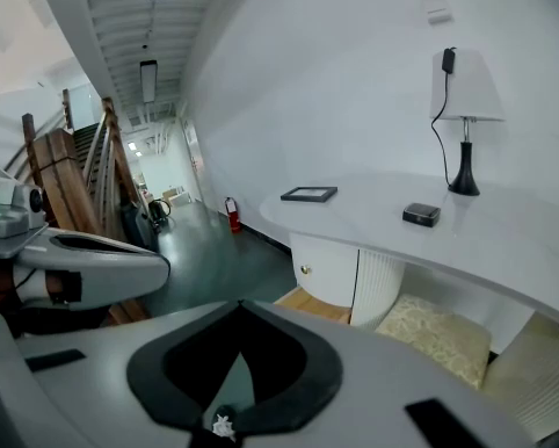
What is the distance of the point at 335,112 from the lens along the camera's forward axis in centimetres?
77.2

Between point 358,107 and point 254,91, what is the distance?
84.4cm

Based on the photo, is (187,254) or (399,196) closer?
(399,196)

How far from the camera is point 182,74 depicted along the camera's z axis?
206.9 centimetres

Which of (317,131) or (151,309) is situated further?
(151,309)

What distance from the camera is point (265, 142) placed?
4.206 feet

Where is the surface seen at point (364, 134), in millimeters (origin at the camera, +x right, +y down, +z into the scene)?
(393, -393, 719)

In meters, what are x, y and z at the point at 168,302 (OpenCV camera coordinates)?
(-0.881, 0.660, 1.188)

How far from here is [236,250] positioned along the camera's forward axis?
1819 millimetres

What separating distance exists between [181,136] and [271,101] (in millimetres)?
3238

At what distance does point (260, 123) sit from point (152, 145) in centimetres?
416.1

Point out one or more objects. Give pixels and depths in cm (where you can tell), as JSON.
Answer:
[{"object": "lamp", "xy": [466, 123]}, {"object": "small knob", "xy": [307, 269], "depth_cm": 50.8}]

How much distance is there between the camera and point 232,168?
189.9 centimetres

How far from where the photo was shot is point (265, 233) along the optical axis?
1.837m

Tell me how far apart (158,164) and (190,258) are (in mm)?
3550

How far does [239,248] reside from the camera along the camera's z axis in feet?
6.020

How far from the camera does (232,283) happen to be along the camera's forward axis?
4.424 ft

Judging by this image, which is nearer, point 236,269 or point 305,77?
point 305,77
